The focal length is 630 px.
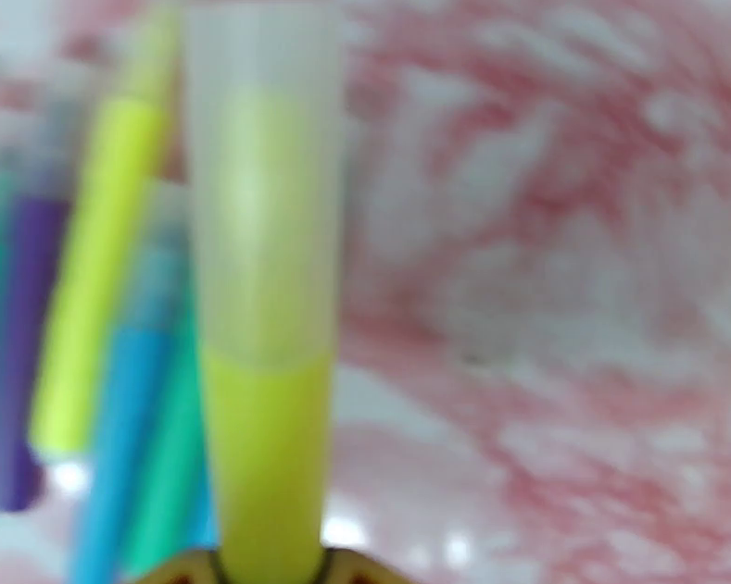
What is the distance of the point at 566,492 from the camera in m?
0.160

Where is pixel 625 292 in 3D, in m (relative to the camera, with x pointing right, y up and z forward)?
(0.069, 0.000, 0.152)

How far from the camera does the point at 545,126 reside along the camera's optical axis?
0.147 m

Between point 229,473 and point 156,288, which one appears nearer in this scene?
point 229,473

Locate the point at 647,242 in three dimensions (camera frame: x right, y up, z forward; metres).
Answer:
(0.075, 0.012, 0.151)

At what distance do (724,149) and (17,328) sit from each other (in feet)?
0.648

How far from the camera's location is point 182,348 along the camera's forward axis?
14.2 centimetres

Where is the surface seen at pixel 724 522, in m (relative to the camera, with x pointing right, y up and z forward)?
(0.120, -0.074, 0.163)

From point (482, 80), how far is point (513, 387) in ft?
0.253

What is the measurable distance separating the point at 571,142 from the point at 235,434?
118 mm

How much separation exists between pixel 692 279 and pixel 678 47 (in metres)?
0.063

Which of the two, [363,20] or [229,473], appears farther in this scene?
[363,20]

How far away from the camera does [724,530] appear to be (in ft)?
0.535

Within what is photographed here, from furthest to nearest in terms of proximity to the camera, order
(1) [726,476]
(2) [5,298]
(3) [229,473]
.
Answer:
(1) [726,476], (2) [5,298], (3) [229,473]

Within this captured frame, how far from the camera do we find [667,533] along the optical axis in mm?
162

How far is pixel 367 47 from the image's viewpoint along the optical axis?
14.4cm

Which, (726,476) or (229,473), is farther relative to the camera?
(726,476)

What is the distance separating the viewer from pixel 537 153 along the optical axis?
14.8cm

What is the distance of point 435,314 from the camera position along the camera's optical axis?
0.153m

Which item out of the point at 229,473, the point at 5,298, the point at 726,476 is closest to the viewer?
the point at 229,473

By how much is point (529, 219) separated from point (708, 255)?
0.183 ft

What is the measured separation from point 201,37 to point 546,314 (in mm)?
122

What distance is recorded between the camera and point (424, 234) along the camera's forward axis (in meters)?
0.150
